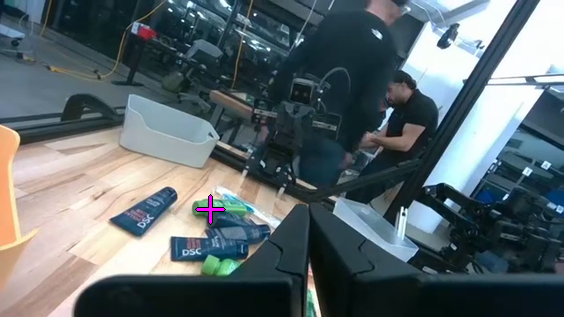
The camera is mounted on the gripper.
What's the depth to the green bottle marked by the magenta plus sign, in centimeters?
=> roughly 47.9 cm
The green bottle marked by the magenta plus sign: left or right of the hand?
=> left
